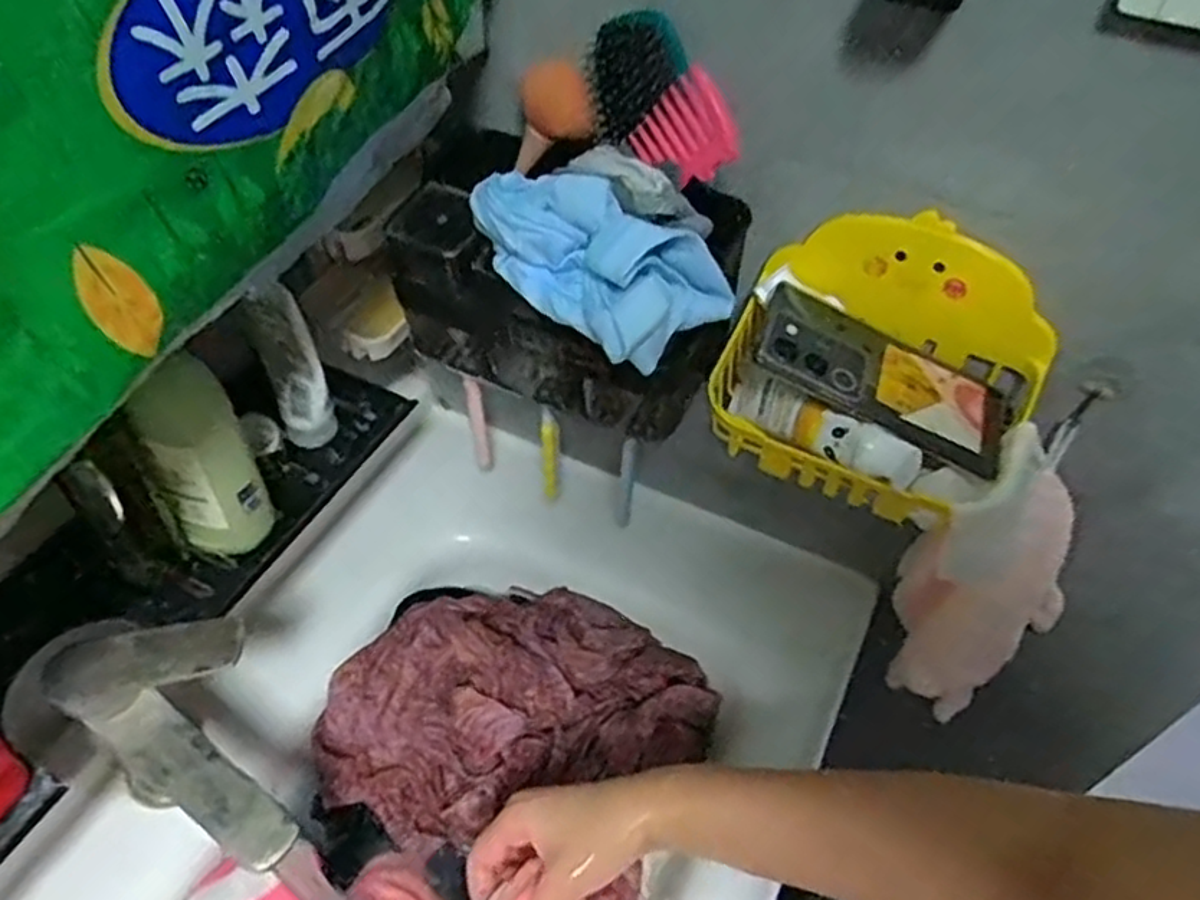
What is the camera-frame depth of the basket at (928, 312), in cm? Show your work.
Edges: (937, 210), (805, 487)
Physical size across the line of sight ≈ 19.5 cm
Apparent size = sqrt((937 - 805)^2 + (487 - 210)^2) = 307 px
Focal length ≈ 860 px
Depth = focal length * physical size / apparent size = 860 * 19.5 / 307 = 54.6 cm
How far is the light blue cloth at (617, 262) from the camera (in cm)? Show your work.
Edges: (485, 179), (698, 327)
Physical size across the line of sight ≈ 15.1 cm
Apparent size = sqrt((698 - 485)^2 + (327 - 179)^2) = 259 px
Depth = focal length * physical size / apparent size = 860 * 15.1 / 259 = 50.1 cm
